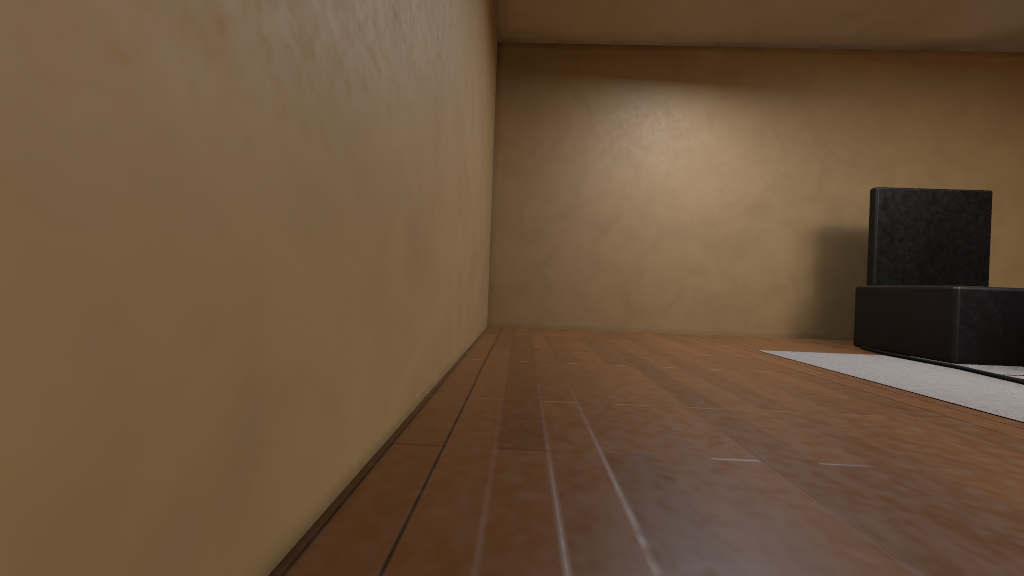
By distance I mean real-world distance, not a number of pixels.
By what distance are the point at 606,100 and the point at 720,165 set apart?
4.465ft

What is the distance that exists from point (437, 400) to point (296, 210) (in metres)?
0.985

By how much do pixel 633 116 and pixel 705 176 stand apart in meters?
0.973

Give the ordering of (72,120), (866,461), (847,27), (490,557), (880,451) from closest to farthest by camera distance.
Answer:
(72,120), (490,557), (866,461), (880,451), (847,27)

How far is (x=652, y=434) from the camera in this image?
3.791 ft

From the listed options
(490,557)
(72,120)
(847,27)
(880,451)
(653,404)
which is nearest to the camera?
(72,120)

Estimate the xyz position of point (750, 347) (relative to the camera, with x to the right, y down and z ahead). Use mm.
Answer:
(1967, 491, 3144)

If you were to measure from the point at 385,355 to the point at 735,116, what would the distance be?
441.0cm

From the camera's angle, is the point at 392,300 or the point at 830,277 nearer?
the point at 392,300

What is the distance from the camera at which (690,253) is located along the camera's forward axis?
3963mm

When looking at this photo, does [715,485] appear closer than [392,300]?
Yes

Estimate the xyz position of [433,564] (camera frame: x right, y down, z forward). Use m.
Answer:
(-0.121, 0.427, 0.589)

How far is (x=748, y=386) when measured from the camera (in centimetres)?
180.4

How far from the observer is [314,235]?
2.116 ft

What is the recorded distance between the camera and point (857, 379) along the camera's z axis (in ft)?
6.723

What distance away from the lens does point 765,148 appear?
12.922 ft

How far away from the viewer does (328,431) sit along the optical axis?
717 millimetres

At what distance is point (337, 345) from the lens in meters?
0.740

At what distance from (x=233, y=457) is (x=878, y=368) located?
3.244 m

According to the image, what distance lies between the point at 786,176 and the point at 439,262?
4.038m

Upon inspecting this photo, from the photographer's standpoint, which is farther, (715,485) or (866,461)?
(866,461)

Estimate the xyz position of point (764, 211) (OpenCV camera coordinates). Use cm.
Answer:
(260.9, -79.1, 394.1)

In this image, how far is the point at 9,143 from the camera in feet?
0.856
